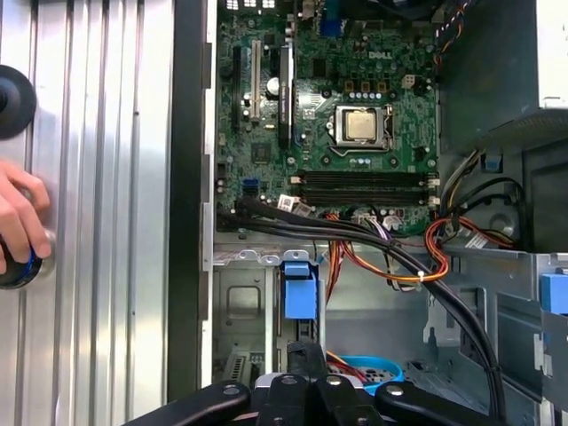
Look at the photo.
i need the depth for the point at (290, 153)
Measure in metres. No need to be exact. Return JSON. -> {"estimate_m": 0.38}
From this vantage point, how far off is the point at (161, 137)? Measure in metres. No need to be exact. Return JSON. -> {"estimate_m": 0.40}
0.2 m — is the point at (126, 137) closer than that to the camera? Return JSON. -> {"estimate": false}
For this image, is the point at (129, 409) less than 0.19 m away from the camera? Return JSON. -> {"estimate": false}
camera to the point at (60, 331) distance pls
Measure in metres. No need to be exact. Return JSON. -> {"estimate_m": 0.38}
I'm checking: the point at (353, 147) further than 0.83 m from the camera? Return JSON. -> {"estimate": false}
